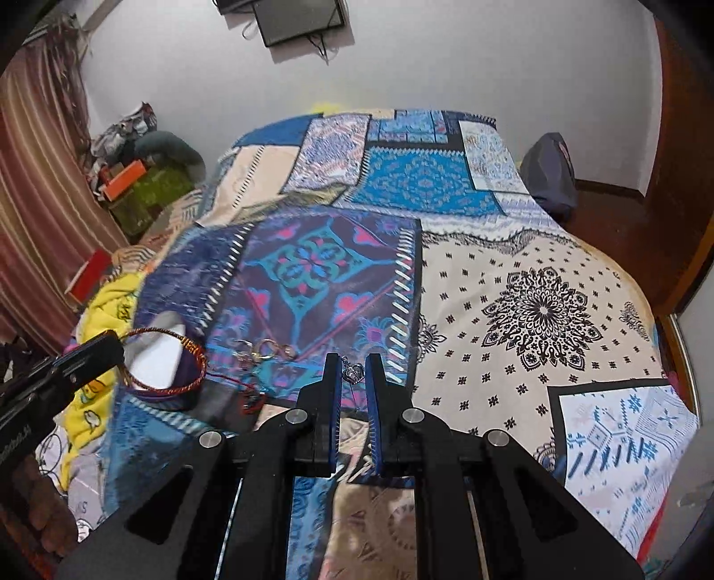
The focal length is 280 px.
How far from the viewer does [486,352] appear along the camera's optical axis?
16.9 centimetres

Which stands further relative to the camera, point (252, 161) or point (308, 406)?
point (252, 161)

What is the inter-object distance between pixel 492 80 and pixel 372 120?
888mm

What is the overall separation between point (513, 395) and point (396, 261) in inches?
6.13

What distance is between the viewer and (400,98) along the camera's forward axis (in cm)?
107.1

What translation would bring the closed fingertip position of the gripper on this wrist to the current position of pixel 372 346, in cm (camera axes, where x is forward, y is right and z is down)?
(9.3, 1.9, 0.6)

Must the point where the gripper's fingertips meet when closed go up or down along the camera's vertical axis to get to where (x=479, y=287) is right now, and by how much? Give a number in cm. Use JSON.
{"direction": "up", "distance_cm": 4.3}

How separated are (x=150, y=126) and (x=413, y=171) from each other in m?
1.686

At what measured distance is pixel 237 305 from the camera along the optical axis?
0.269m

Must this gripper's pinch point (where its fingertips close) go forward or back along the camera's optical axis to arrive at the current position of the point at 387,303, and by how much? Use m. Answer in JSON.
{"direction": "forward", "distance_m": 0.105}

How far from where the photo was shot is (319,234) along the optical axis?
29.7 cm

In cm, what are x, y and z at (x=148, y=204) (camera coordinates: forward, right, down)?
(121.0, -114.1, -52.1)

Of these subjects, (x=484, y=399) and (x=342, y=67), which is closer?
(x=484, y=399)

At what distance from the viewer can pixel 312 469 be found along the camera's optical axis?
6.5 cm

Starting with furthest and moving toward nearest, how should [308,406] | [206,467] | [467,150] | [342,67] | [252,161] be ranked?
[342,67] > [252,161] > [467,150] > [308,406] > [206,467]

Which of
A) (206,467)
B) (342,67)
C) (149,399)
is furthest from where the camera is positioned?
(342,67)

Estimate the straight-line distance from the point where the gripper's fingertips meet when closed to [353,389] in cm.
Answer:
8.1

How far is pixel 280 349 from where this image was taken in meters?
0.236

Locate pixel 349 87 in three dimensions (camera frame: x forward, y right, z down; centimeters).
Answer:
(106.5, 0.6, -101.0)

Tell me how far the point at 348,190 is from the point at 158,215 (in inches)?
43.19

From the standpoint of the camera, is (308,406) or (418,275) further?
(418,275)

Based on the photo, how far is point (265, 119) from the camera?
48.48 inches

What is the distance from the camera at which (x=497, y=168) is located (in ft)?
1.571

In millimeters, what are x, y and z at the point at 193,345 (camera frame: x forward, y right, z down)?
(224, -143, 46)

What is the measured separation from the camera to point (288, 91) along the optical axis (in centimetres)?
109.8

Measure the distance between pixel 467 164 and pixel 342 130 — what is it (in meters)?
0.322

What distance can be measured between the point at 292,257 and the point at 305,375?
124 millimetres
